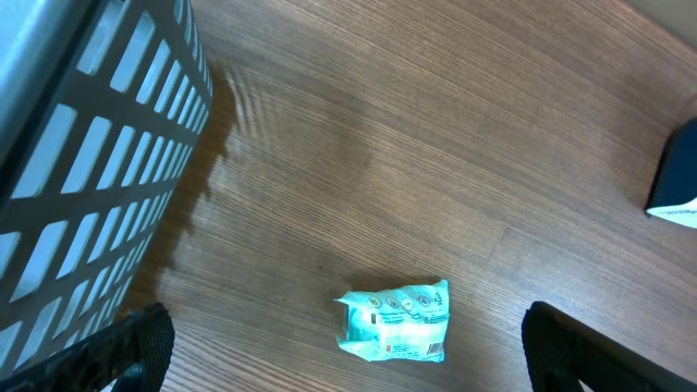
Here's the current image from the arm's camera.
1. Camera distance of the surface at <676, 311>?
Approximately 16.4 inches
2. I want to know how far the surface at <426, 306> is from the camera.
Approximately 13.0 inches
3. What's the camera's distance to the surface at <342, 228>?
Approximately 13.5 inches
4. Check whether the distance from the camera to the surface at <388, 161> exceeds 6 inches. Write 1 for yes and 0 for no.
1
